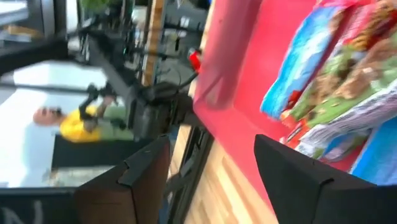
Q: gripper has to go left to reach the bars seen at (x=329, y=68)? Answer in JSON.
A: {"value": false}
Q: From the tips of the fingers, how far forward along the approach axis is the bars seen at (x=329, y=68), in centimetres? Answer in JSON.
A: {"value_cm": 6.6}
